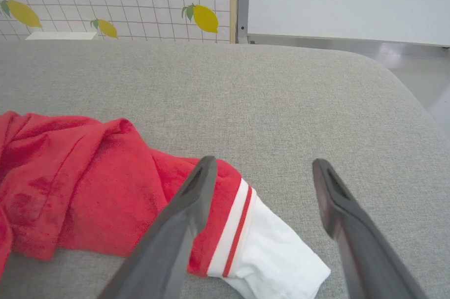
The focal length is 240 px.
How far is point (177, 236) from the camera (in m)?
0.072
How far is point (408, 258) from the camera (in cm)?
20.0
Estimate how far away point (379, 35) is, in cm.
110.3
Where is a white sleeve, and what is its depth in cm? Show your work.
Pixel: (275, 266)
Edge pixels: (243, 297), (296, 234)
Span in the image = sqrt((296 - 243)**2 + (297 - 234)**2) = 82 px
True span ~ 5.6 cm
Depth = focal length * true span / span in the image = 240 * 5.6 / 82 = 16.4 cm
